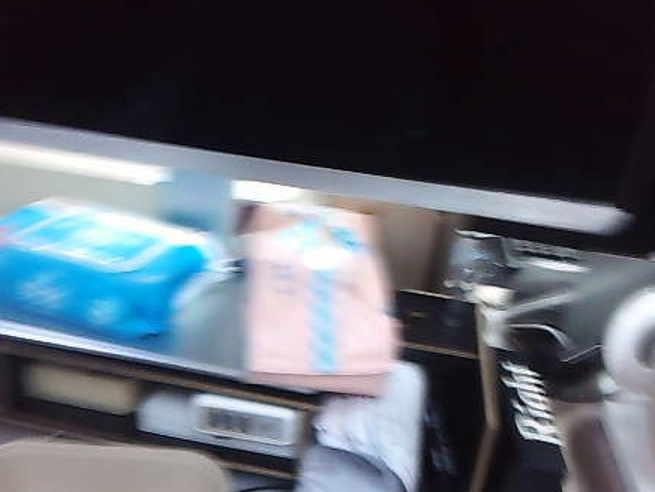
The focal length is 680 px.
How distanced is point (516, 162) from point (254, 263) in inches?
7.90

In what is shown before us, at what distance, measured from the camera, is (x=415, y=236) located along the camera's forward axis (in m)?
0.66

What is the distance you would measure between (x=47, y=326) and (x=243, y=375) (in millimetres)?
159

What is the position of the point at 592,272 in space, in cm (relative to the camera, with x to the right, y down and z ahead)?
(25.9, 2.6, 67.8)

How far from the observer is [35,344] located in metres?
0.50

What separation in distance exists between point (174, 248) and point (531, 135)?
0.29 metres

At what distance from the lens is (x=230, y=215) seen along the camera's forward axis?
23.99 inches

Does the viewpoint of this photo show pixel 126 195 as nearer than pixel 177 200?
No

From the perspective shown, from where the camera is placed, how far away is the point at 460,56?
0.44 m

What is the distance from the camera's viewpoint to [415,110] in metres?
0.46

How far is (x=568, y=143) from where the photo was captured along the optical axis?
452mm

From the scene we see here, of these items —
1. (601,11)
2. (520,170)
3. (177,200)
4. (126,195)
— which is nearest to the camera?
(601,11)

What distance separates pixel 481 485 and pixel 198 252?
0.28 meters

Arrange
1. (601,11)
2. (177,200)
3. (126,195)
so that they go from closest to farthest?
(601,11) → (177,200) → (126,195)

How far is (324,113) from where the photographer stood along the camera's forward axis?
465mm

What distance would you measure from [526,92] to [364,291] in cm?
17.2

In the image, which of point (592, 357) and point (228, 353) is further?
point (592, 357)

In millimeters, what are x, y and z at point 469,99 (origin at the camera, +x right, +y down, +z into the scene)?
(92, -94, 449)

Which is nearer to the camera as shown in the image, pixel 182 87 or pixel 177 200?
pixel 182 87

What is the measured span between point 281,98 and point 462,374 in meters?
0.27

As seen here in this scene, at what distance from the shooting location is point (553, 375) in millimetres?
657

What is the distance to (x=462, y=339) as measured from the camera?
0.57 meters

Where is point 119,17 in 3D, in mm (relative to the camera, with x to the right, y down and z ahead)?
(-139, -153, 459)
